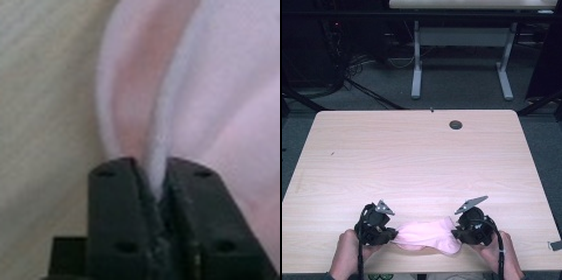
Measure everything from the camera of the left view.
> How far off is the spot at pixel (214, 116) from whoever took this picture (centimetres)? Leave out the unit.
11.0
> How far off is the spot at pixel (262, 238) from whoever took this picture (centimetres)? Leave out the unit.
10.7
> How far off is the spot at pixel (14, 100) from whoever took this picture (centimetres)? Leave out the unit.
12.2
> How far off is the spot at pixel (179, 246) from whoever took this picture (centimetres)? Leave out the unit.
8.6
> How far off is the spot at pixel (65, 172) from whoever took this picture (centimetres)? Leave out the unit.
12.1
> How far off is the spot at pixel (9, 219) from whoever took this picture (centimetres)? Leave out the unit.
11.6
